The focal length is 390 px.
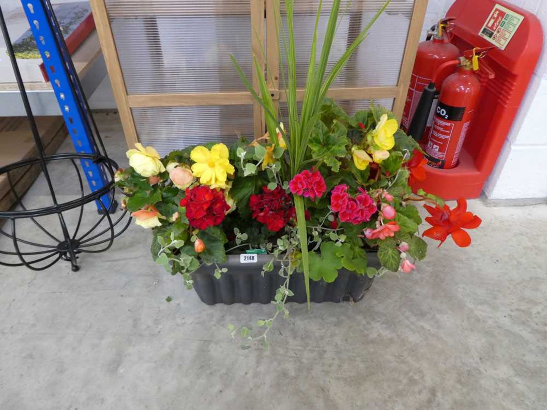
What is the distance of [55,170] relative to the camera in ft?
5.38

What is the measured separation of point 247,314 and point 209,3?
0.82m

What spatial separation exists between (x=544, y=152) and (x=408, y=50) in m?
0.68

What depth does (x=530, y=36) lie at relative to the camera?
3.75 ft

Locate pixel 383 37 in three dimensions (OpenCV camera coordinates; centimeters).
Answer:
(30, -46, 107)

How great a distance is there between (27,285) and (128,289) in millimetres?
306

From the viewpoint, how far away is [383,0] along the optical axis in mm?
1009

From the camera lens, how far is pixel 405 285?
46.4 inches

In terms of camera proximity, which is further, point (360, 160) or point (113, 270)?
point (113, 270)

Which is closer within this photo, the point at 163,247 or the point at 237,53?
the point at 163,247

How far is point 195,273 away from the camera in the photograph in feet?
3.23

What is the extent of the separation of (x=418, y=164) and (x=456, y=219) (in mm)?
166

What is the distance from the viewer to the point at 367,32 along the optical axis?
1.06m

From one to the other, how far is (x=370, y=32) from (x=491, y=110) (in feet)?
1.91

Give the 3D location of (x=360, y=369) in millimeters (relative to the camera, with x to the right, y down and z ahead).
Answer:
(216, 409, 975)

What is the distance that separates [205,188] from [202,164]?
2.3 inches

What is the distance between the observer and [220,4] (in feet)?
3.20

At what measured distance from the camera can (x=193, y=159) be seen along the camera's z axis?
83 centimetres

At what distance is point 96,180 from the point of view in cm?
134

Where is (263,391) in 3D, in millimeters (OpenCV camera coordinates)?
(-25, 444, 935)

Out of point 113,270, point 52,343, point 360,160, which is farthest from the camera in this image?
point 113,270

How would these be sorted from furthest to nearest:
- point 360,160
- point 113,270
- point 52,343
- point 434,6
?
1. point 434,6
2. point 113,270
3. point 52,343
4. point 360,160

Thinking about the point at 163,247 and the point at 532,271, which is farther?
the point at 532,271
